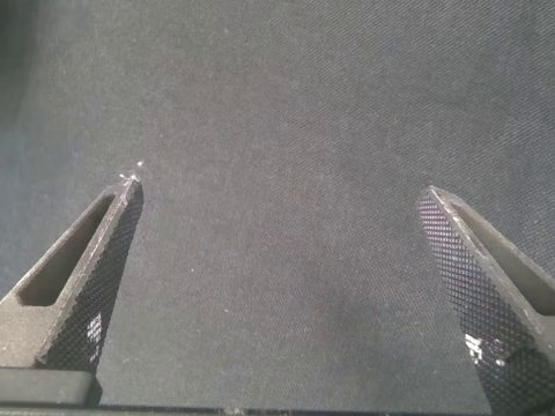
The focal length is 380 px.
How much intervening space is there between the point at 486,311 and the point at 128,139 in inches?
9.05

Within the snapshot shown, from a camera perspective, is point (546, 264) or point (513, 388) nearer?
point (513, 388)

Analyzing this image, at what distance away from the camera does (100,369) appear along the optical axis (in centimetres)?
26.1

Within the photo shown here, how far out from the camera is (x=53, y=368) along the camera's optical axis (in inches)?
2.75

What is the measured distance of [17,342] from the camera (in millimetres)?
69

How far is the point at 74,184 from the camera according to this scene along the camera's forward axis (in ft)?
0.85

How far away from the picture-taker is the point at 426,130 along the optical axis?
0.23 metres

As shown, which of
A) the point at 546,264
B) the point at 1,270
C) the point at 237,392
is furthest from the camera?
the point at 1,270

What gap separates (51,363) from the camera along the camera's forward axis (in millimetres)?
69

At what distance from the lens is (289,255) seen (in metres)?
0.24

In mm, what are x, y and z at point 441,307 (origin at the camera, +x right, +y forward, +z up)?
(95, 226, -59)

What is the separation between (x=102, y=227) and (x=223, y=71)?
6.63 inches

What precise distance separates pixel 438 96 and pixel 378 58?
1.64 inches

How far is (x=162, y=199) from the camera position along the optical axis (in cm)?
24.8

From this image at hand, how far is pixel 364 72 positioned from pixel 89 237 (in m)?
0.19

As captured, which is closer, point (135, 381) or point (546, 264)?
point (546, 264)

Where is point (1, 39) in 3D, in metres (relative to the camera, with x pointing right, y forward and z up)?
(-0.216, 0.277, 0.132)

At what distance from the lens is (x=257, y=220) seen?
238 mm

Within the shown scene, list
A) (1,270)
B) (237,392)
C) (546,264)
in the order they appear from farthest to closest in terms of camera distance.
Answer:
(1,270) → (237,392) → (546,264)

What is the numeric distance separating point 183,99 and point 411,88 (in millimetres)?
142

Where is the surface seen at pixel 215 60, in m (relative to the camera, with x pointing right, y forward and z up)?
(-0.040, 0.241, 0.095)

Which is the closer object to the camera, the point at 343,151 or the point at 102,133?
the point at 343,151

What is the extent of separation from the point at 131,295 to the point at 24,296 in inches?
7.39
